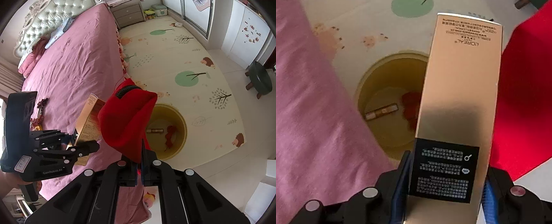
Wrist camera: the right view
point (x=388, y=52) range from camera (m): 0.743
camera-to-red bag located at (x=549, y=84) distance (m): 0.117
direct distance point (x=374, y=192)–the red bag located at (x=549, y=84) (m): 0.131
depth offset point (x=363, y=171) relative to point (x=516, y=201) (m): 0.133
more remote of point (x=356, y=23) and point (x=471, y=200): point (x=356, y=23)
